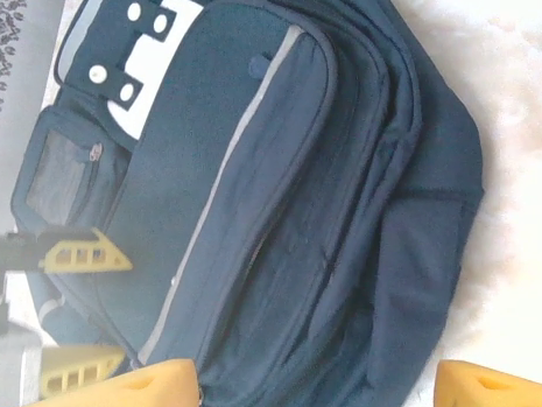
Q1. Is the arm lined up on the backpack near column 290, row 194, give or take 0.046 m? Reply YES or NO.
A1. YES

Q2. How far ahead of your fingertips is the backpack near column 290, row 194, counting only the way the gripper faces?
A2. 0.151 m

